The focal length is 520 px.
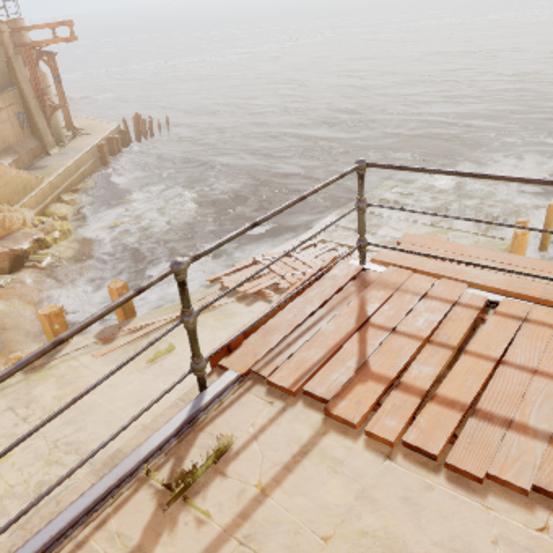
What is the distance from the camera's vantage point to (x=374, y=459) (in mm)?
2916

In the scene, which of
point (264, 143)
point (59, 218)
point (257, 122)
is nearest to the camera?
point (59, 218)

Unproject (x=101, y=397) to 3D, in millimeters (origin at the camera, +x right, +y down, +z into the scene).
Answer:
(-3359, 2295, 9830)

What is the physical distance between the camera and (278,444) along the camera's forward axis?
3.05 m

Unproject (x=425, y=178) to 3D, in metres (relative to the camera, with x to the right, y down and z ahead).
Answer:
(6.98, -4.72, 24.98)

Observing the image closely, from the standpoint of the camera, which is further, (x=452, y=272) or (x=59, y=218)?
(x=59, y=218)

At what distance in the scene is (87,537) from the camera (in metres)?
2.62

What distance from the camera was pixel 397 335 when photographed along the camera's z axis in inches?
148

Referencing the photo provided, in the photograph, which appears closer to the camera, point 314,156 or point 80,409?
point 80,409

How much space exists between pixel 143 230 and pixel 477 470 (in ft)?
70.1

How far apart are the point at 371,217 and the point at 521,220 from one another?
678cm

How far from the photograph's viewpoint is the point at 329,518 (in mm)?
2628

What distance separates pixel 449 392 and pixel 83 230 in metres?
22.3

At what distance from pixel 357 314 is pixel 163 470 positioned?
184 centimetres

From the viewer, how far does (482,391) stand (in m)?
3.31

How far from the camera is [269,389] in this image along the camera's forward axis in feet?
11.4

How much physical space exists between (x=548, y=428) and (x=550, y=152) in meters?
29.3

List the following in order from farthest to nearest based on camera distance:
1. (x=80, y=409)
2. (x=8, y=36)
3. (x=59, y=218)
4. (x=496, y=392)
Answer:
1. (x=8, y=36)
2. (x=59, y=218)
3. (x=80, y=409)
4. (x=496, y=392)

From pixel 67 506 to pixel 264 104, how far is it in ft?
154

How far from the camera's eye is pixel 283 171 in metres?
29.6

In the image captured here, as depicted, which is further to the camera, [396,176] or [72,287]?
[396,176]

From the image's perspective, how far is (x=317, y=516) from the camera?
8.66 feet

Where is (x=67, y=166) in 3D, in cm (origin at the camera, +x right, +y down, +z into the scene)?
(-1082, -570, 2606)
